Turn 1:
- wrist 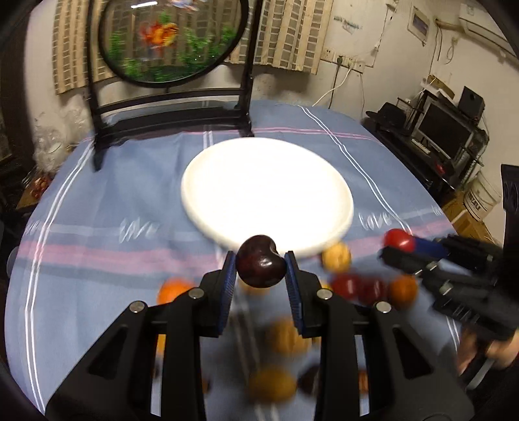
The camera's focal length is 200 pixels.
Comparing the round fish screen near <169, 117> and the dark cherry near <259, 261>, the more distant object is the round fish screen.
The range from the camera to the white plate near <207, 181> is 0.303 m.
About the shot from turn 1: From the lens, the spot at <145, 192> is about 0.273 m away.
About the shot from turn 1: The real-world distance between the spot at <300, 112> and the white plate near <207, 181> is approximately 0.404 m.
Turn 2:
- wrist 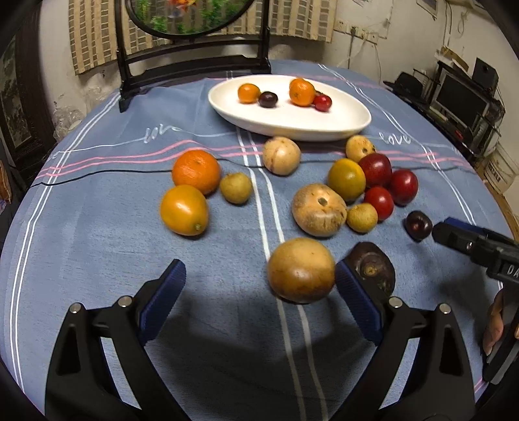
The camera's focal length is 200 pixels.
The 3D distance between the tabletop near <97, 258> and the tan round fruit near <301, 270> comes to 0.168 m.
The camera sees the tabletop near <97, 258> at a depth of 0.128 m.
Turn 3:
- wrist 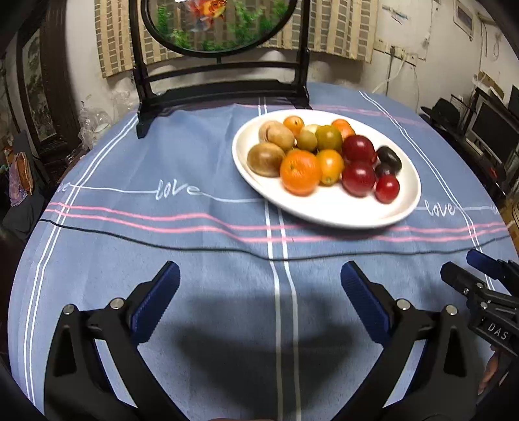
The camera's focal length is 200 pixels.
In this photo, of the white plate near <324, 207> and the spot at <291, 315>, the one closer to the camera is the spot at <291, 315>.
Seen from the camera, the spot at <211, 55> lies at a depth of 0.302 m.
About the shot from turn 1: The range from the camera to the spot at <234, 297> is 0.197 m.
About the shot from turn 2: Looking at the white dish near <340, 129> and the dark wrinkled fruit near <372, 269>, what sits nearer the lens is the dark wrinkled fruit.
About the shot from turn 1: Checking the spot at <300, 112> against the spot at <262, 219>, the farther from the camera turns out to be the spot at <300, 112>.
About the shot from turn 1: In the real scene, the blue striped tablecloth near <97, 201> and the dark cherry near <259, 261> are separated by 0.308 m, point to point.
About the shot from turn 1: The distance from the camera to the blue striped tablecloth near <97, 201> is 0.250 m.
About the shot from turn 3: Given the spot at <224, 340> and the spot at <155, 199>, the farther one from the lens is the spot at <155, 199>.
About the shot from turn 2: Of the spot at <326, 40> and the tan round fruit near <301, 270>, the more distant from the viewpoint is the spot at <326, 40>.
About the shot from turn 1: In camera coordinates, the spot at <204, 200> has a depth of 0.273 m.
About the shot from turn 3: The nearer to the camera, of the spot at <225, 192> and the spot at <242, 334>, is the spot at <242, 334>.
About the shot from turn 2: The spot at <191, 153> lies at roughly 0.168 m from the camera.
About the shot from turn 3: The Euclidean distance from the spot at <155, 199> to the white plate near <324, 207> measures 0.194 m.
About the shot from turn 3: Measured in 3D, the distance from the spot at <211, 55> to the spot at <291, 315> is 0.432 m.
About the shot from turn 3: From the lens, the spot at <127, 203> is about 0.211 m away.
